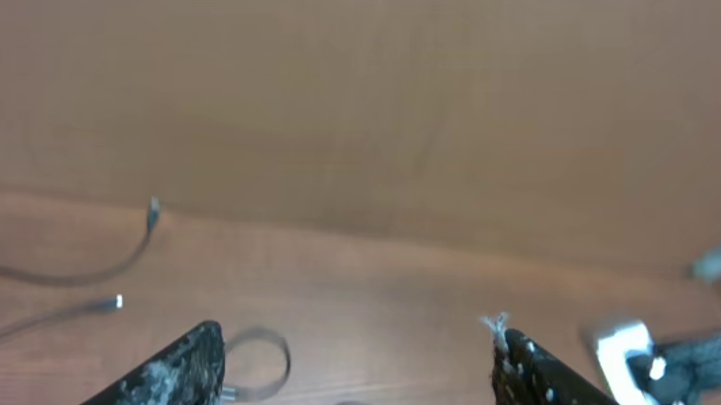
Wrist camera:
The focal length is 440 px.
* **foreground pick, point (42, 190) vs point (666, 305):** Point (42, 190)
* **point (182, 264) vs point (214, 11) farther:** Point (182, 264)
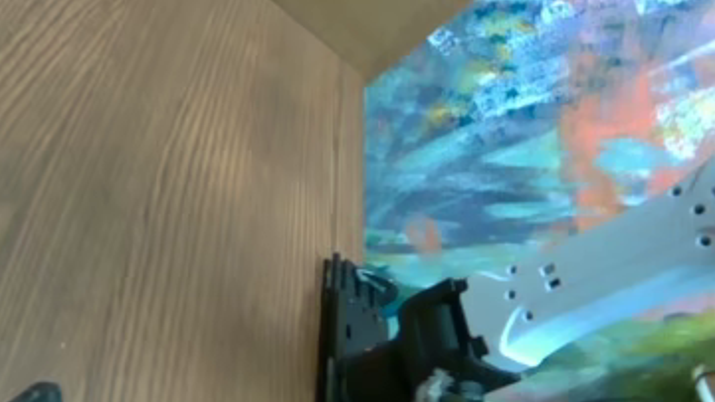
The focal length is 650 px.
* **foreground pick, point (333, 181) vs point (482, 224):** Point (333, 181)
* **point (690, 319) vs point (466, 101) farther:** Point (690, 319)
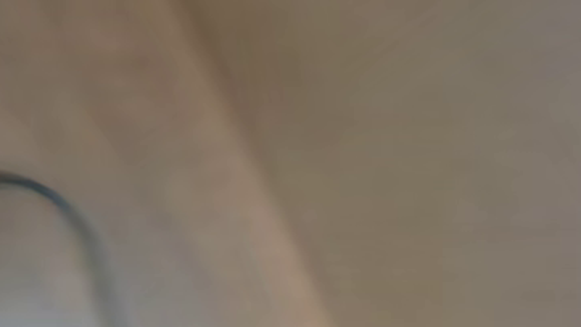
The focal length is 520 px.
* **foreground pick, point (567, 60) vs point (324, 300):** Point (567, 60)
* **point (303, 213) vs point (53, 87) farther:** Point (303, 213)
